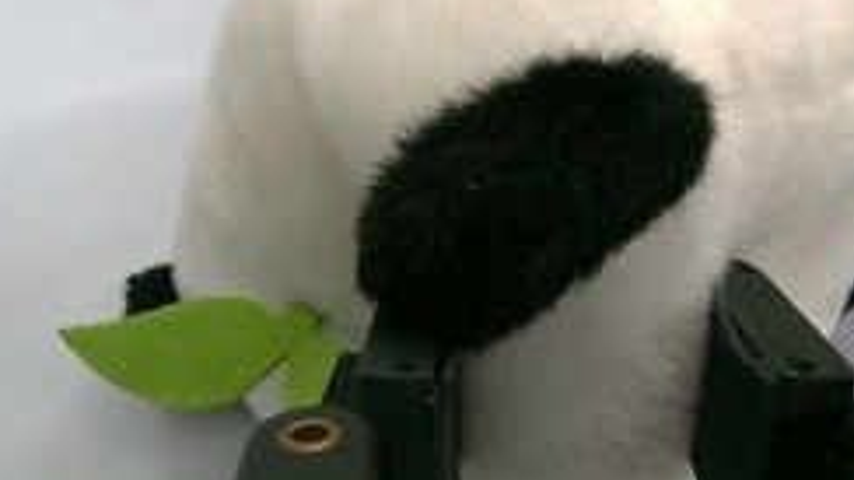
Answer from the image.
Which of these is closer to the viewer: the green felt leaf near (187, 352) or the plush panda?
the plush panda

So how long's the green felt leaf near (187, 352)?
3.4 centimetres

